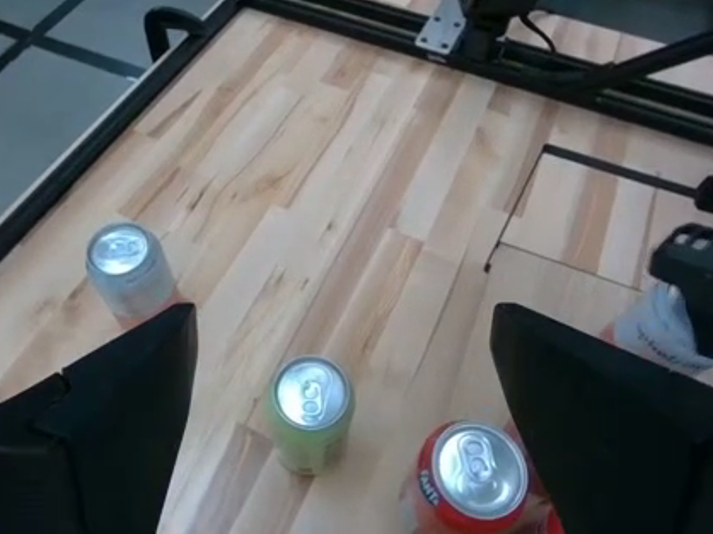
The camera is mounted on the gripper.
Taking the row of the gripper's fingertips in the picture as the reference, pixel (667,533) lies below it.
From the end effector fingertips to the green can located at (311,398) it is 29.7 cm.
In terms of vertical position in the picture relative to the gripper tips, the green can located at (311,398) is further down.
